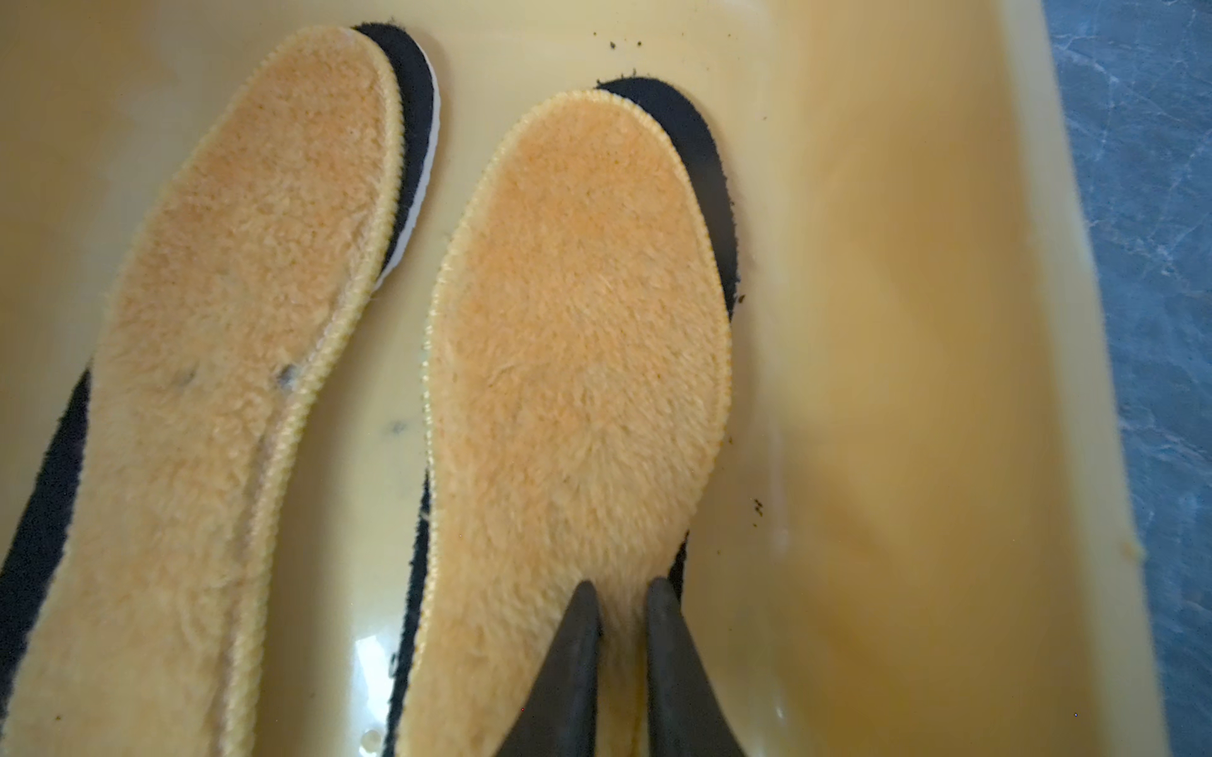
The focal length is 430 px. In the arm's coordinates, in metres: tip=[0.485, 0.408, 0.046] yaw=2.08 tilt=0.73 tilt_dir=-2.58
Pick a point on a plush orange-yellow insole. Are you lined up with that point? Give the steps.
Plush orange-yellow insole: pixel (579, 327)
Spot straight below the gripper: (617, 610)
Error right in the picture ≈ -0.010 m
Error up in the picture ≈ 0.058 m
Picture right, in the arm's axes = (cos(yaw), sin(yaw)) = (cos(2.08), sin(2.08)) = (-0.487, 0.873)
Picture up, in the arm's axes = (-sin(yaw), cos(yaw)) = (-0.873, -0.487)
Move = error right × picture right + error up × picture up = -0.010 × (-0.487, 0.873) + 0.058 × (-0.873, -0.487) = (-0.046, -0.037) m
Target = tip + move = (0.485, 0.408) + (-0.046, -0.037) = (0.439, 0.371) m
Distance to move = √((-0.046)² + (-0.037)²) = 0.059 m
Lined up (within 0.02 m)? 0.059 ≥ 0.02, so no
